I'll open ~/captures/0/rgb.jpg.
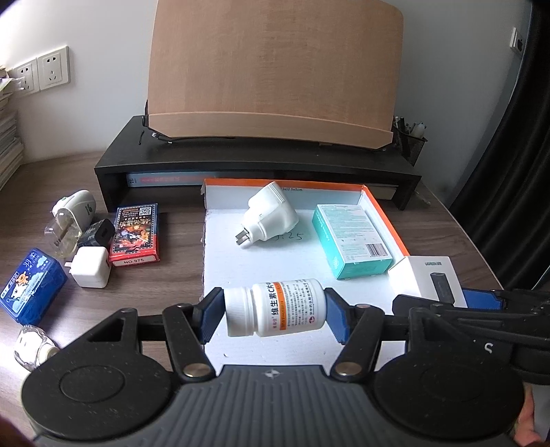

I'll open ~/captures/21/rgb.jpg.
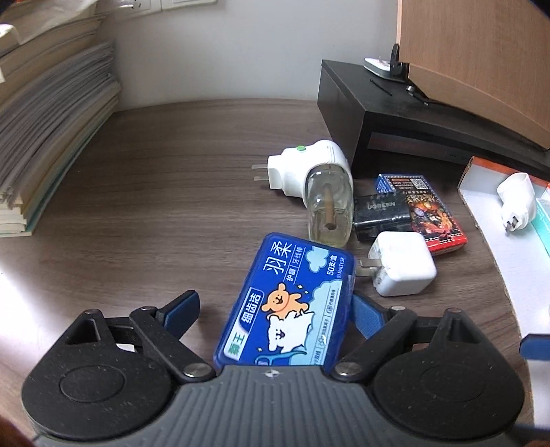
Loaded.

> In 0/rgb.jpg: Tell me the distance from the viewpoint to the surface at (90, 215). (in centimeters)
27.4
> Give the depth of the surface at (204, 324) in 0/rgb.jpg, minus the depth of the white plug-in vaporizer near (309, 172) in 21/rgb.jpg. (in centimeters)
-7.6
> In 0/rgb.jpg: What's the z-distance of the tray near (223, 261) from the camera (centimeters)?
28.2
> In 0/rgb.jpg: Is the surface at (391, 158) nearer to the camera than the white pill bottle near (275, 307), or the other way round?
white pill bottle near (275, 307)
